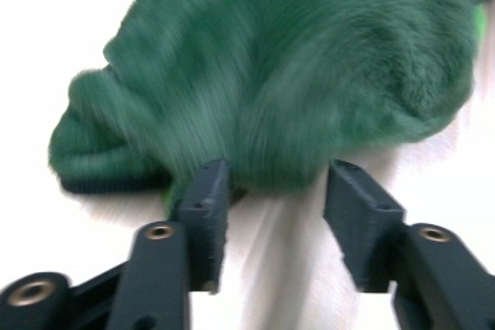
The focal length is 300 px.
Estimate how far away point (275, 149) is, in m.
0.10
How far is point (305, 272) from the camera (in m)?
0.12
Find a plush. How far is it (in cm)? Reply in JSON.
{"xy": [272, 85], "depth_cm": 10.2}
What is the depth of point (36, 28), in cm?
22.8
